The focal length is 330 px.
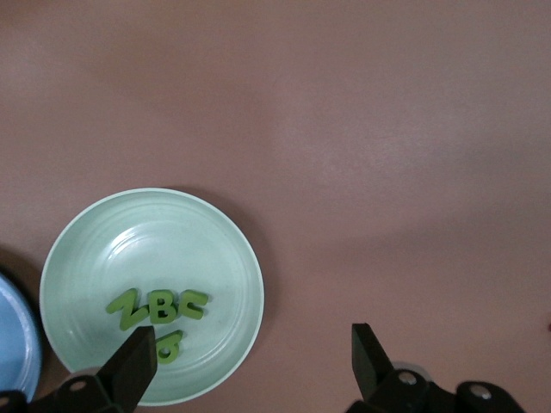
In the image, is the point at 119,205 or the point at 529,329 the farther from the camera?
the point at 529,329

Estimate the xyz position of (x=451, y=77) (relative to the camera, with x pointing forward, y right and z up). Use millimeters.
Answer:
(330, 174, 131)

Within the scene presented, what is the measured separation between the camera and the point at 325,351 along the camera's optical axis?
0.336 metres

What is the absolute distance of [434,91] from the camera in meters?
0.330

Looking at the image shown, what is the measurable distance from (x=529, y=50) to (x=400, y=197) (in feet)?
0.649

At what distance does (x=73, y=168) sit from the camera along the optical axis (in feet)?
1.036

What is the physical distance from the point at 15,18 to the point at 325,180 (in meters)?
0.326

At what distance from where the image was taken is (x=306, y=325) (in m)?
0.334

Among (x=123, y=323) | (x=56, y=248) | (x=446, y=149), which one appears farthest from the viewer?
(x=446, y=149)

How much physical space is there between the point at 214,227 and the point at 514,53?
345 mm

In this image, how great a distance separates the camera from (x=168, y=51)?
12.44 inches

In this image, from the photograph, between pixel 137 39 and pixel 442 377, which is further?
pixel 442 377

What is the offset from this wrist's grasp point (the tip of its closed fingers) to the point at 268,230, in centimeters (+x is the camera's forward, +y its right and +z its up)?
(16.4, 0.2, 3.8)

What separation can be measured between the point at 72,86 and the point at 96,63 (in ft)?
0.104

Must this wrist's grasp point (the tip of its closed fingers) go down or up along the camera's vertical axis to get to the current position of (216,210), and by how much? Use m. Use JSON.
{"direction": "up", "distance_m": 0.058}

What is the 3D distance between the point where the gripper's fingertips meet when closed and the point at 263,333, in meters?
0.181

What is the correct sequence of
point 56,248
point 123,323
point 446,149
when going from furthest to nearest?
point 446,149, point 123,323, point 56,248

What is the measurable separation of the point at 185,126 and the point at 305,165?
122mm

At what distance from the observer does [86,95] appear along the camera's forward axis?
1.030 ft

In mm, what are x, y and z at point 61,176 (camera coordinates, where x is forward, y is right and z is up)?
(316, -206, 30)

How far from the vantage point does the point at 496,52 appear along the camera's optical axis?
33.2 centimetres

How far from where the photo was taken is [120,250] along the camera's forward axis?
0.315 meters

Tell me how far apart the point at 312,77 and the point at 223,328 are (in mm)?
259

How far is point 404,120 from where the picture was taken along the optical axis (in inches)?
12.98

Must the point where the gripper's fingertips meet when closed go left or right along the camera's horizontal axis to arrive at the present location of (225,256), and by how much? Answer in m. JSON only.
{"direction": "left", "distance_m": 0.038}

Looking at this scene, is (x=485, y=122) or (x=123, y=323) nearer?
(x=123, y=323)

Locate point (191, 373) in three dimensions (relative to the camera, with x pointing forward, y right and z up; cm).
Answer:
(31.6, -8.2, -15.9)
